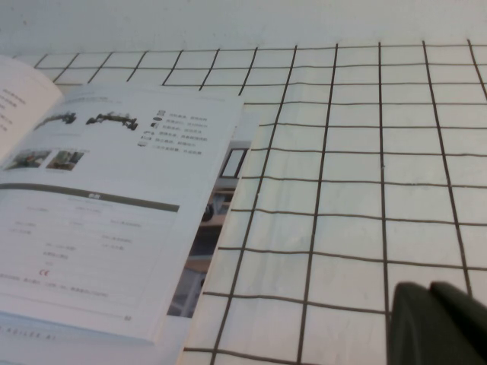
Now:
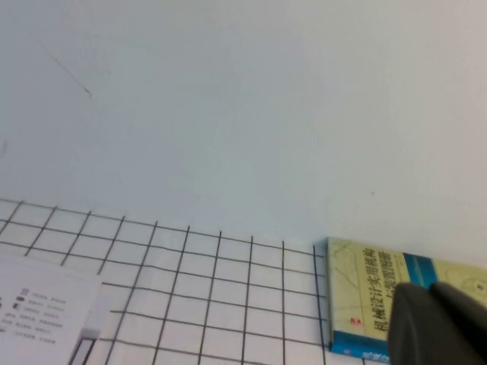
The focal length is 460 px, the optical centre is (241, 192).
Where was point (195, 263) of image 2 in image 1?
[353, 74]
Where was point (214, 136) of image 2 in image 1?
out of view
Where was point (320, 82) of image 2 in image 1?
out of view
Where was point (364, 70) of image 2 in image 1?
out of view
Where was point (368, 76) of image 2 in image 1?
out of view
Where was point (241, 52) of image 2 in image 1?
out of view
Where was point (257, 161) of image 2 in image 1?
out of view
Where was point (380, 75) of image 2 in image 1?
out of view
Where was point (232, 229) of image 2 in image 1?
[394, 35]
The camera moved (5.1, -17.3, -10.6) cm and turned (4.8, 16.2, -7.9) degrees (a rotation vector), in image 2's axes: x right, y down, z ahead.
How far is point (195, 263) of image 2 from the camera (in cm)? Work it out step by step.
Same point in image 1: (353, 74)
Lens distortion: small
With the camera's turn undone = (353, 74) rotated by (-4.8, -16.2, 7.9) degrees = (232, 124)
Disparity in y = 124 - 263 = -139 px
Pixels from centre = 124 - 192 = -68 px
Depth = (focal length · move down - pixels from centre · move ahead) / disparity = (460 · (-17.3) - (-68) · (-10.6)) / (-139) = (-7958 - 720.8) / (-139) = -8678.8 / (-139) = 62.4 cm
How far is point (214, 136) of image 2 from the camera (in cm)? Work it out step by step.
Same point in image 1: out of view, so can't triangulate
Estimated depth ≈ 59.9 cm
